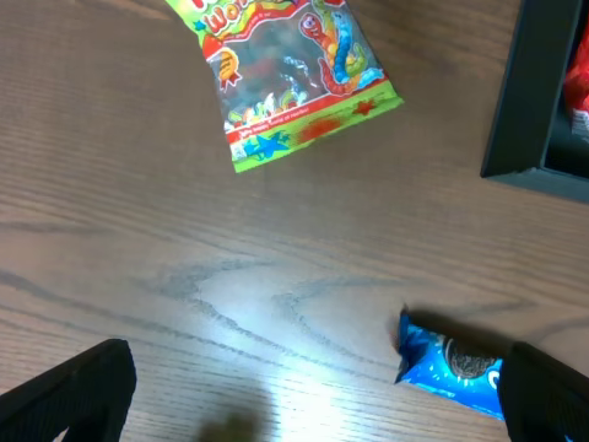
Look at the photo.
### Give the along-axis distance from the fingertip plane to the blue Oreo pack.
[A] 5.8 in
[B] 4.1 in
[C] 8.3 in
[A] 5.8 in

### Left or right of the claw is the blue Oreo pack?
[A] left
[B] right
[B] right

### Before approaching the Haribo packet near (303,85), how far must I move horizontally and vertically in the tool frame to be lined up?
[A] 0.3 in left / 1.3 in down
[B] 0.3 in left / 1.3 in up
[B] 0.3 in left / 1.3 in up

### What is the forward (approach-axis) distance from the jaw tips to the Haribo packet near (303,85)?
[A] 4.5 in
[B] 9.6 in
[B] 9.6 in

